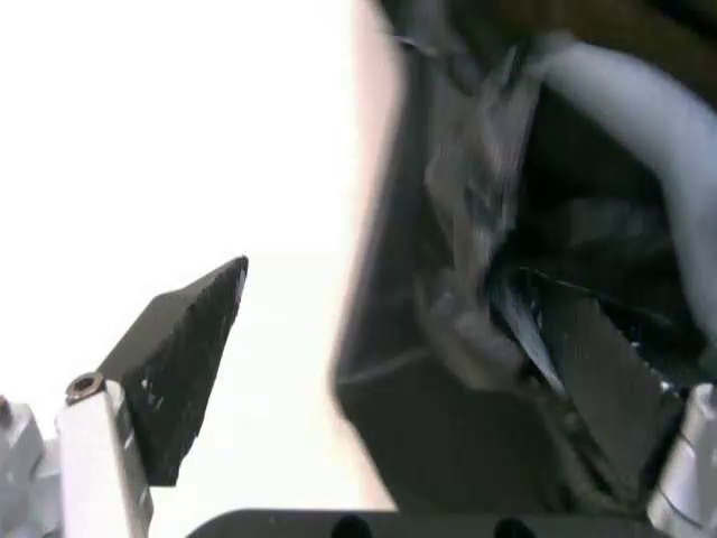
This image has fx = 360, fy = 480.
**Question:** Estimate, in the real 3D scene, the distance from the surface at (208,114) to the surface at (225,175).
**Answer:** About 2.7 centimeters

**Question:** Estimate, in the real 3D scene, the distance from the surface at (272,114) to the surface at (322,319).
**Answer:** About 10.1 centimeters

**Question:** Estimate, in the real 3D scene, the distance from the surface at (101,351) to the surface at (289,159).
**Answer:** About 14.6 centimeters

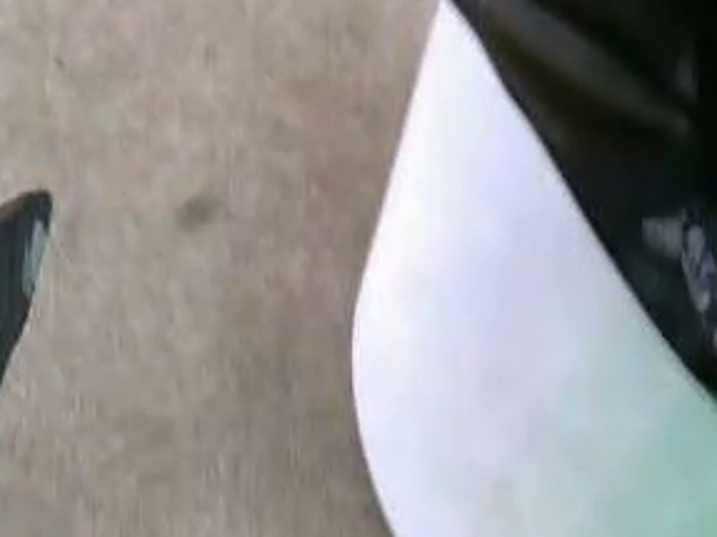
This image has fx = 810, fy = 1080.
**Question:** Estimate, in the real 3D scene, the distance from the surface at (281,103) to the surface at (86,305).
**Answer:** About 13.6 centimeters

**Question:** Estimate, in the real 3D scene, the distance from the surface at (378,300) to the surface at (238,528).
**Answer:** About 7.7 centimeters

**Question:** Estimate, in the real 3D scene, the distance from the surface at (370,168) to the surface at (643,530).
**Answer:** About 21.4 centimeters

